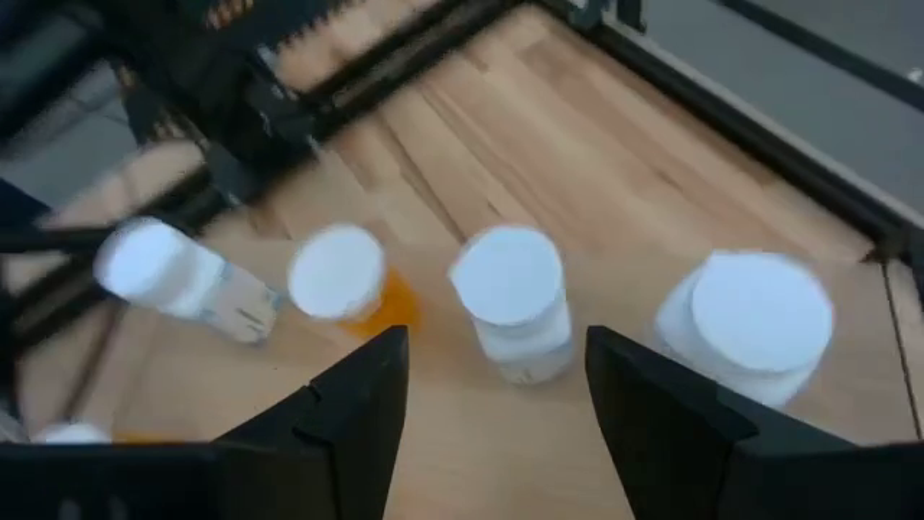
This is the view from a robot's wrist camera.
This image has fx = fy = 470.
**Which direction, right or left, do you sweep the white bottle @ [155, 267] to get it closer to the gripper, as the camera sees it?**
Right.

**If you average the pixel positions of the white bottle @ [155, 267] and the cap @ [338, 262], is the result to the left or right of the cap @ [338, 262]?**
Left.

**From the wrist camera's view, if the gripper slides right, is it moving toward or away from the cap @ [338, 262]?**
Away from.

